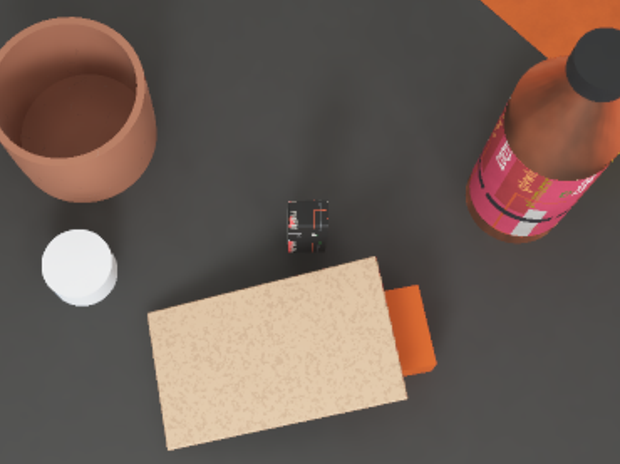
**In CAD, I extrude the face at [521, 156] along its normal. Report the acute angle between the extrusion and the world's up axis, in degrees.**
about 90 deg

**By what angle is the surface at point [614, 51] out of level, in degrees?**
about 0 deg

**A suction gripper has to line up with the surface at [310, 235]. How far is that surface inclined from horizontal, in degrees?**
about 90 deg

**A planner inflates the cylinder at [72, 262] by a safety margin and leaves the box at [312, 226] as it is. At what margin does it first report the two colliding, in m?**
about 0.10m

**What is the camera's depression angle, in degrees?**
about 73 deg

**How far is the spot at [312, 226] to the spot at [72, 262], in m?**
about 0.14m

